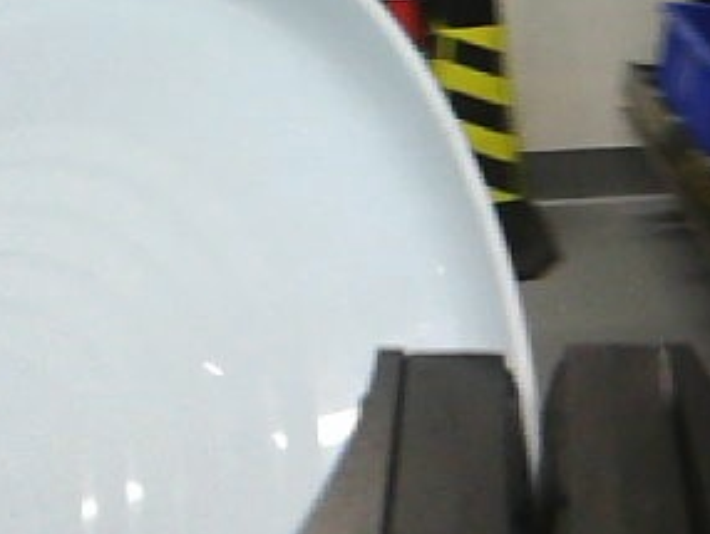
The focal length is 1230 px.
> Along the viewing direction, how far away is the pale bluish-white plate at 58,339? Tell me briefly.
Estimated at 21.7 centimetres.
> How much distance separates the camera from the point at 95,212? Tell me briefly.
21.8 centimetres, roughly.
> Please report the distance between the lens and the point at 564,162. Tell me briefly.
Maybe 232.1 centimetres.
> What's the z-distance of the point at 152,58 from the camera? Tell me briefly.
I'd say 22.0 centimetres.
> Need the farther of the point at 68,433 and the point at 554,50 from the camera. Tell me briefly.
The point at 554,50 sits farther back.
